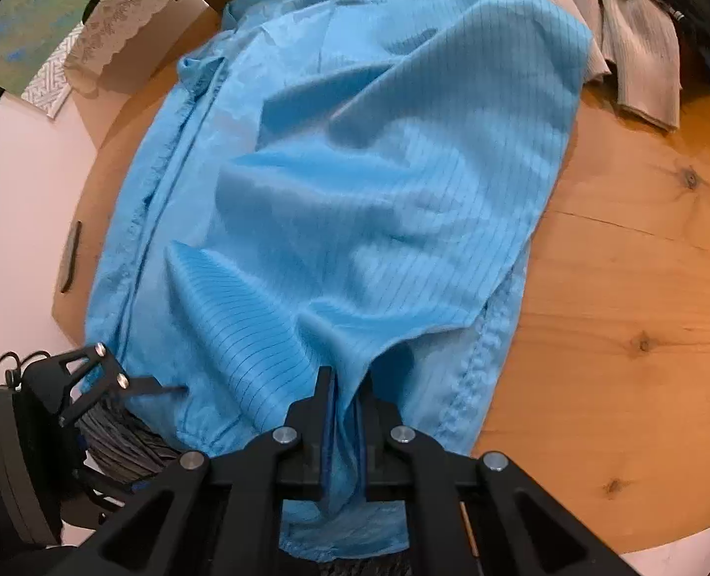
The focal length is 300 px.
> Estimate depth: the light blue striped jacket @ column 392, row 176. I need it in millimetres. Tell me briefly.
Looks like 126 millimeters.
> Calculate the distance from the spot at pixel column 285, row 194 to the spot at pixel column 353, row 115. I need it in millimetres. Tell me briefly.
About 54 millimeters.
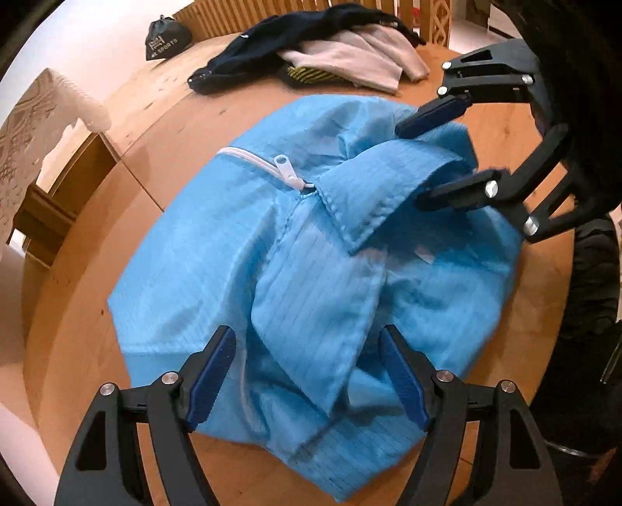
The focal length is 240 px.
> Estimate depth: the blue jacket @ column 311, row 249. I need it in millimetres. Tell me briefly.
Looks like 127 millimeters.
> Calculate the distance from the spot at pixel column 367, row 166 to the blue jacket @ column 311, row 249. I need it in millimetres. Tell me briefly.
About 65 millimeters.
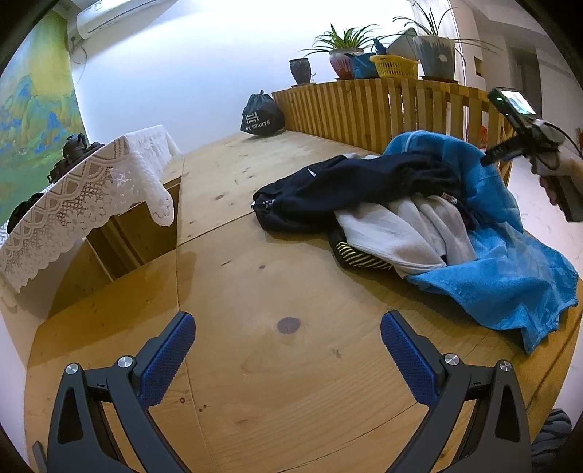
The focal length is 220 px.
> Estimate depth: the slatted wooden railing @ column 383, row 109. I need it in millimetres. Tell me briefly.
Looks like 562 millimeters.
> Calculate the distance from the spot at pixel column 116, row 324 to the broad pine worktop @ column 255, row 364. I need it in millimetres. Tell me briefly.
About 314 millimeters.
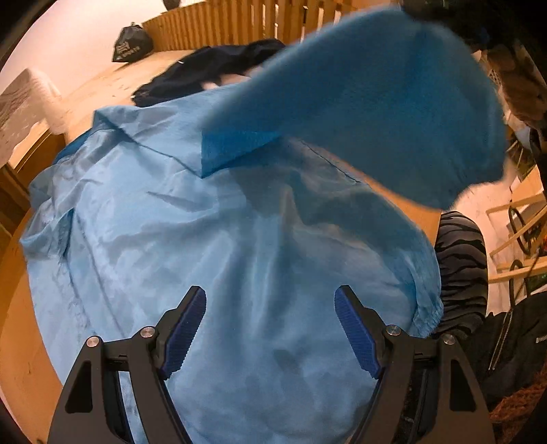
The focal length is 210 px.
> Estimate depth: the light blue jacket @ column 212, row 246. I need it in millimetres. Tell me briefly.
Looks like 213 millimeters.
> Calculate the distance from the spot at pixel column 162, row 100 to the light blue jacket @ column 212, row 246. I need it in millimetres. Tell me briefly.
About 350 millimeters.
